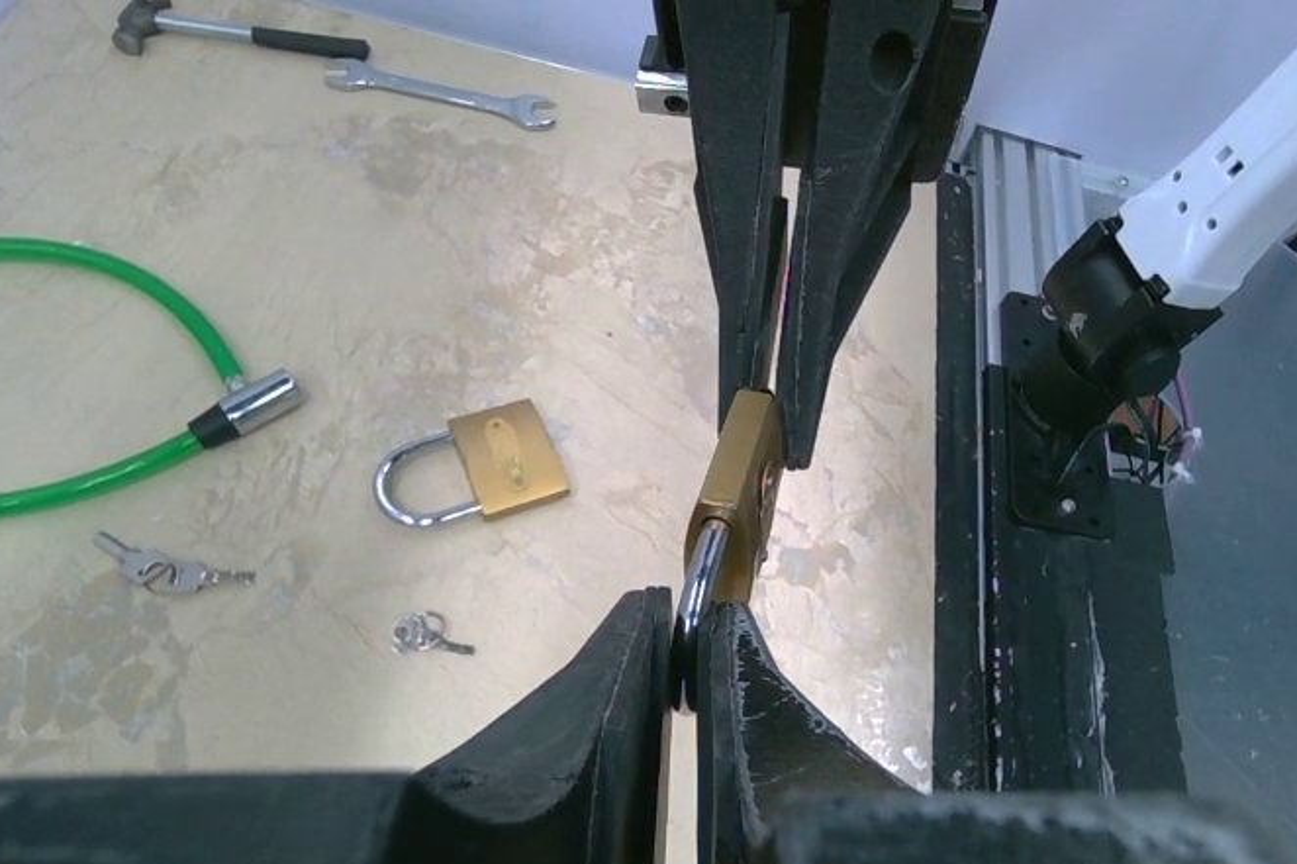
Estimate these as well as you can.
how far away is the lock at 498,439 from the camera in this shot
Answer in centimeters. The depth is 48.6 centimeters.
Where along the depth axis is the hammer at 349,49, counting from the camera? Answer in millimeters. Estimated at 642 millimeters.
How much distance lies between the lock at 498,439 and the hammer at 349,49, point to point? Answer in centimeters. Roughly 37.8 centimeters.
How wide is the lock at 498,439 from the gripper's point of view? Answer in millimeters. 58 millimeters or so.
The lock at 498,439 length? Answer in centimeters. Roughly 10.0 centimeters at its longest.
